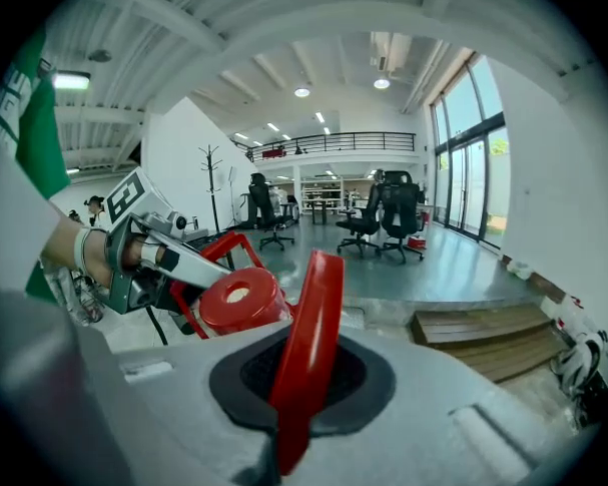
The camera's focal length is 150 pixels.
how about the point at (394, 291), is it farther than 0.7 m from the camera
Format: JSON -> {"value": true}
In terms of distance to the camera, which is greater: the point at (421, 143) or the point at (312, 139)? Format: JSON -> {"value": "point at (312, 139)"}
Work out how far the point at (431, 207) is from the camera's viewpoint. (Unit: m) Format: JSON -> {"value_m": 1.93}
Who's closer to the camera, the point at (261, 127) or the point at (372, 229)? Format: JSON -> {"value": "point at (372, 229)"}
